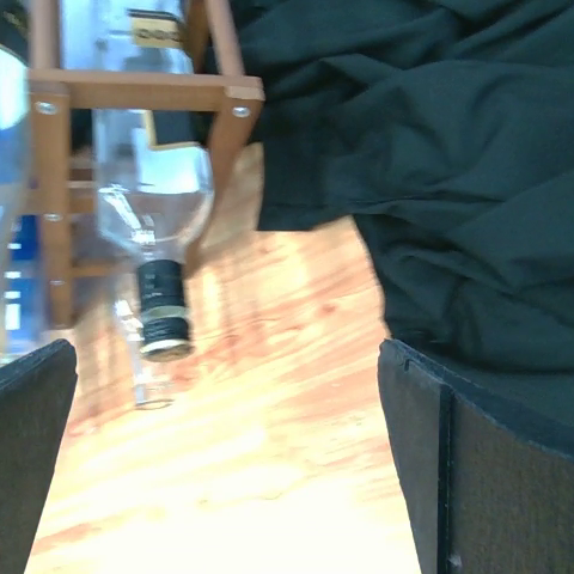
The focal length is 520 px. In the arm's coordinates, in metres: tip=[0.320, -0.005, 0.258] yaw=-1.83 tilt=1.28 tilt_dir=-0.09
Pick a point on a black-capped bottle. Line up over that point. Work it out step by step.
Black-capped bottle: at (163, 305)
Where the gripper would land: (413, 427)
Gap right in the image ≈ -0.095 m
Gap up in the image ≈ 0.055 m
Image right, in the arm's axes = (cos(yaw), sin(yaw)) = (cos(-1.83), sin(-1.83)) = (-0.256, -0.967)
Image up, in the arm's axes = (-sin(yaw), cos(yaw)) = (0.967, -0.256)
Move = gap right × image right + gap up × image up = -0.095 × (-0.256, -0.967) + 0.055 × (0.967, -0.256) = (0.078, 0.078) m
Goal = tip + move = (0.320, -0.005) + (0.078, 0.078) = (0.398, 0.073) m
Distance to move = √(0.078² + 0.078²) = 0.110 m
Already lined up (within 0.02 m)? 0.110 ≥ 0.02, so no
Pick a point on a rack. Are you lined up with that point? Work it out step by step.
Rack: at (50, 132)
Where the gripper would land: (413, 427)
Gap right in the image ≈ -0.132 m
Gap up in the image ≈ 0.144 m
Image right, in the arm's axes = (cos(yaw), sin(yaw)) = (cos(-1.83), sin(-1.83)) = (-0.256, -0.967)
Image up, in the arm's axes = (-sin(yaw), cos(yaw)) = (0.967, -0.256)
Move = gap right × image right + gap up × image up = -0.132 × (-0.256, -0.967) + 0.144 × (0.967, -0.256) = (0.173, 0.091) m
Goal = tip + move = (0.320, -0.005) + (0.173, 0.091) = (0.493, 0.086) m
Distance to move = √(0.173² + 0.091²) = 0.195 m
Lined up (within 0.02 m)? 0.195 ≥ 0.02, so no
